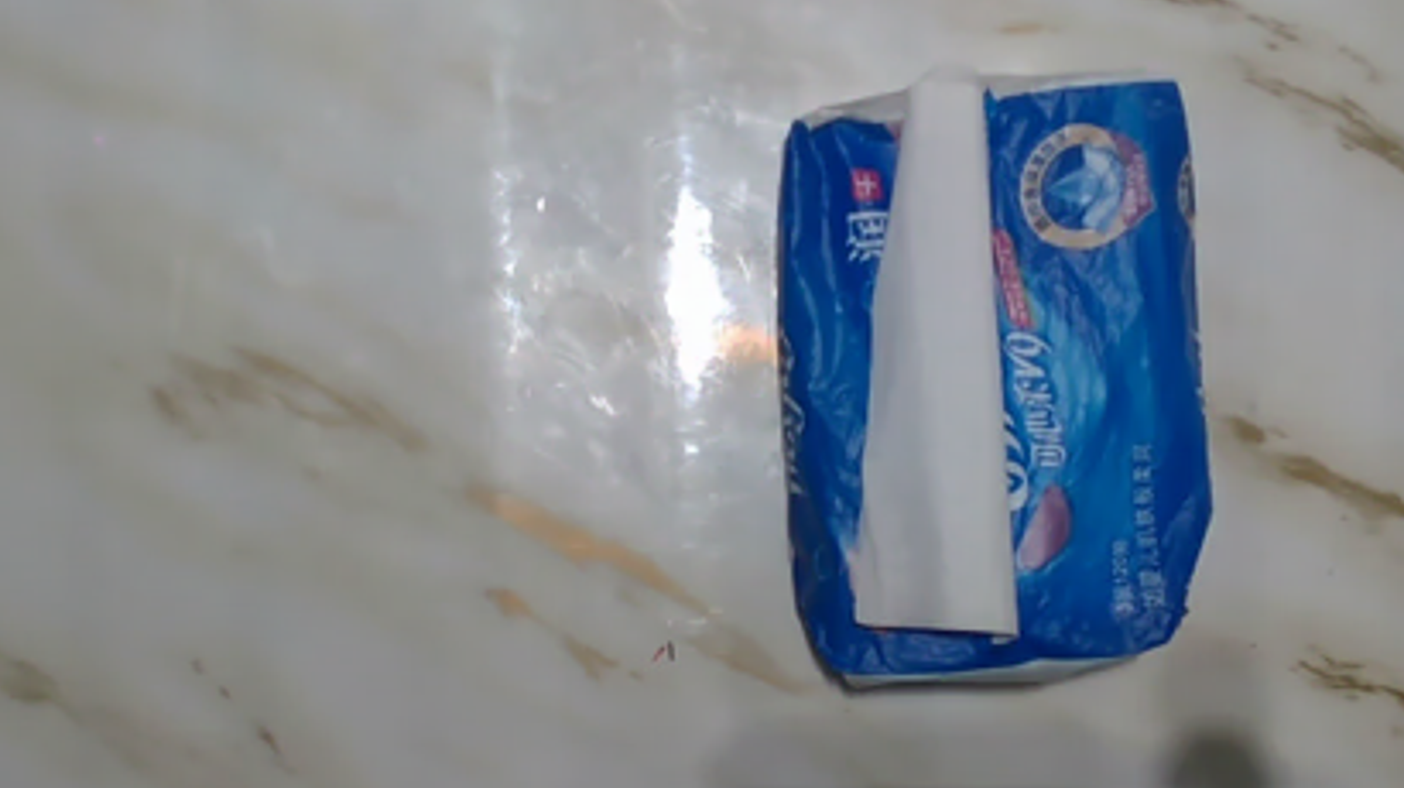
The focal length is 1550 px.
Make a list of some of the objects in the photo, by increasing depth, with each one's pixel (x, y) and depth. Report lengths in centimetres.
white paper strip: [933, 553], 37.5 cm
blue tissue pack: [1090, 183], 37.8 cm

